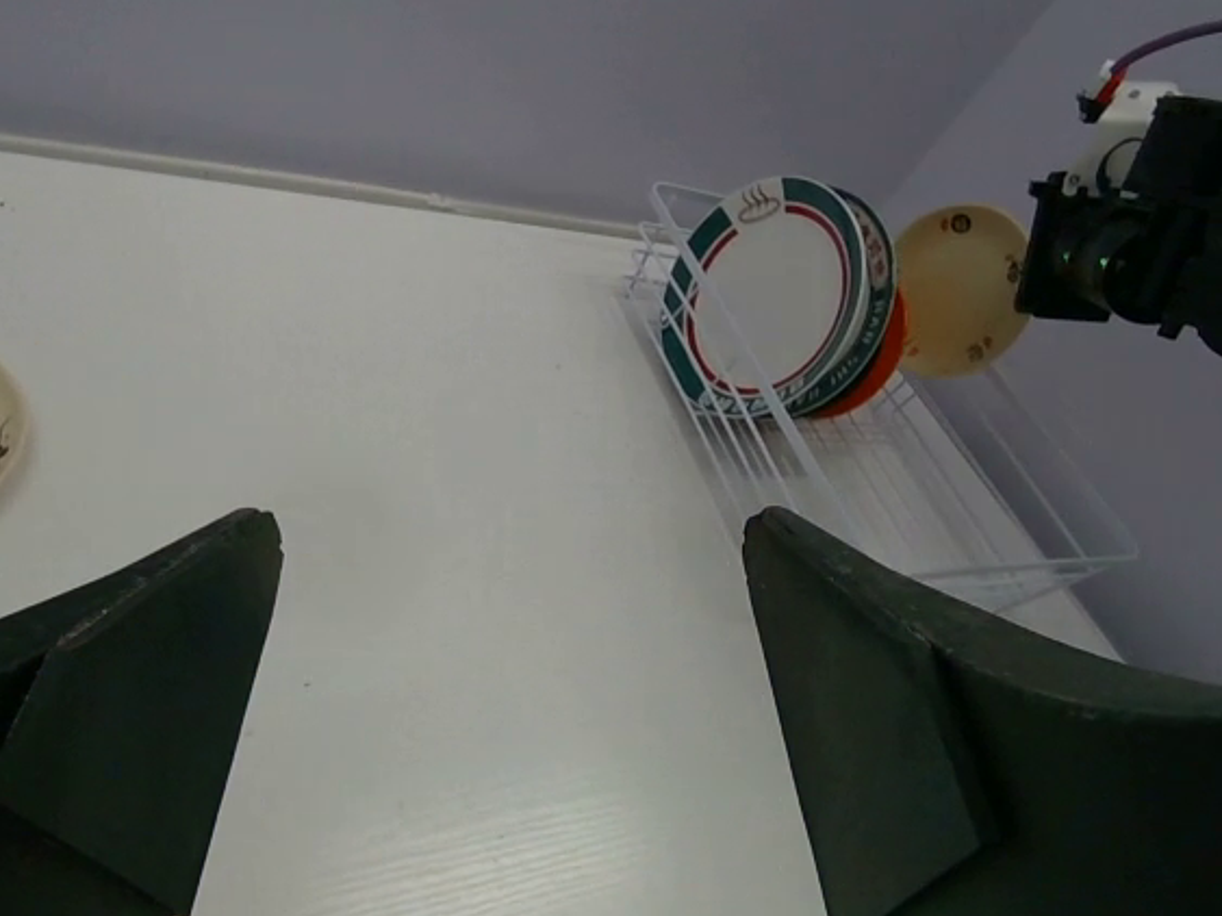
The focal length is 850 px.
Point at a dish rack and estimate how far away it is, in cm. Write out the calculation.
Position in the image: (936, 478)
Opposite edges: (625, 304), (1066, 585)
Apparent size = sqrt((1066 - 625)**2 + (585 - 304)**2) = 523 px
Real size ~ 46.9 cm
Distance = focal length * real size / apparent size = 850 * 46.9 / 523 = 76.2 cm
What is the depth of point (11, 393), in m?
0.470
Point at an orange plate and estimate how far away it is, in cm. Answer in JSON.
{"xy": [882, 365], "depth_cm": 68.5}
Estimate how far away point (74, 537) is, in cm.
44.2
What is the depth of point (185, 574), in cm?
11.3
